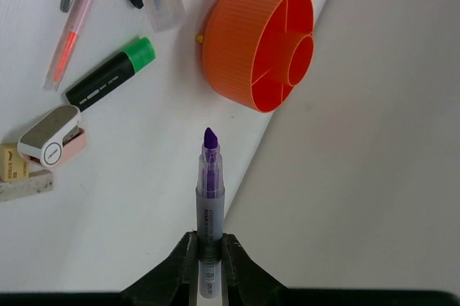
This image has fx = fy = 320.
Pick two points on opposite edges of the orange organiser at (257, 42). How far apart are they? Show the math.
Actual size: about 14.3 cm
Edge pixels: (202, 56), (312, 56)
Size in the image = 312 - 202 = 110 px
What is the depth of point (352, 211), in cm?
60.2
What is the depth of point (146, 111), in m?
0.394
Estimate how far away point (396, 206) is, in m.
0.565
